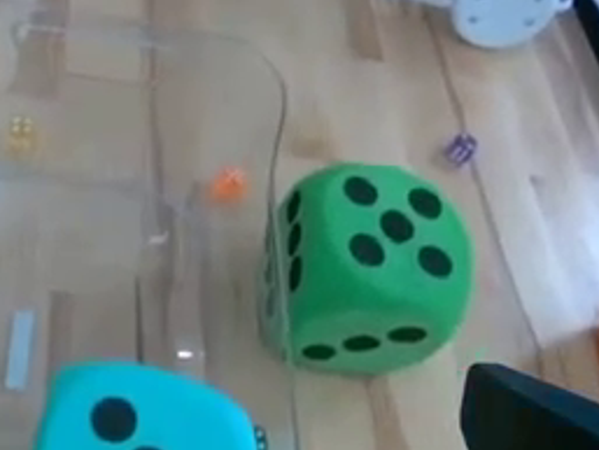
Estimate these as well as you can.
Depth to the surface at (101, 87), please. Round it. It's 18 inches away.
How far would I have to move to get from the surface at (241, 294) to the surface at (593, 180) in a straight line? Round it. About 11 inches apart.
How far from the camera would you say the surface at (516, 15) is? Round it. It's roughly 23 inches from the lens.
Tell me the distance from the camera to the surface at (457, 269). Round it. Roughly 14 inches from the viewpoint.
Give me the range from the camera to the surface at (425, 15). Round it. Around 24 inches.
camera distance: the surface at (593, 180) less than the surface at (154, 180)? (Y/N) N
